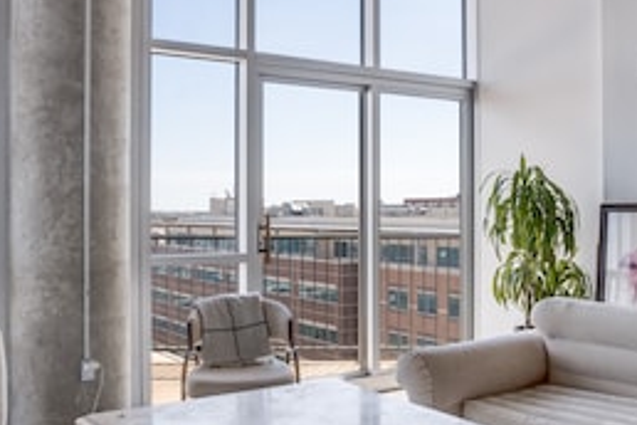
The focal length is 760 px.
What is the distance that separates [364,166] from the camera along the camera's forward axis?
5.40 meters

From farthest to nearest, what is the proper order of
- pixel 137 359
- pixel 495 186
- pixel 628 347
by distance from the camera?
pixel 495 186 > pixel 137 359 > pixel 628 347

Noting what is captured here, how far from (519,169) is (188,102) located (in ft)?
7.42

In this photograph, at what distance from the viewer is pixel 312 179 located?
203 inches

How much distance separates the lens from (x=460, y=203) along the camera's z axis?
587 cm

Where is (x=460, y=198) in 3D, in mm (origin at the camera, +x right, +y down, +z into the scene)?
(1098, -106, 5871)

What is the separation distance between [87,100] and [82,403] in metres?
1.52

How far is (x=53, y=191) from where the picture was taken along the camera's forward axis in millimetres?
3827

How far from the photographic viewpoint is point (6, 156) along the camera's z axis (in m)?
4.02

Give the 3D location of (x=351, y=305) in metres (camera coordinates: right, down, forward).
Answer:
(0.24, 0.65, 5.40)

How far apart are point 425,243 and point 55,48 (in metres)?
2.99

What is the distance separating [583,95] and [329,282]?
212cm

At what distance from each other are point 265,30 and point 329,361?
229cm

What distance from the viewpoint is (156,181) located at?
4.53m

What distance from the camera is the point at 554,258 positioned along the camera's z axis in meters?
4.88

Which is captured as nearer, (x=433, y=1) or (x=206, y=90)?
(x=206, y=90)

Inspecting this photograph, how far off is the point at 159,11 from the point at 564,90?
2.70 m

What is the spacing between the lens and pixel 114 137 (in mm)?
3950

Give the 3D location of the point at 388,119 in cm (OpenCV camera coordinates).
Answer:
(51, -67, 551)

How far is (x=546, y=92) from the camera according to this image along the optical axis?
5.25 meters

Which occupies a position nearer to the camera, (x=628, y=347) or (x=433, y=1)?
(x=628, y=347)

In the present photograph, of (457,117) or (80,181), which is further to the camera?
(457,117)

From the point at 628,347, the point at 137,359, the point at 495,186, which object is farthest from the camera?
the point at 495,186
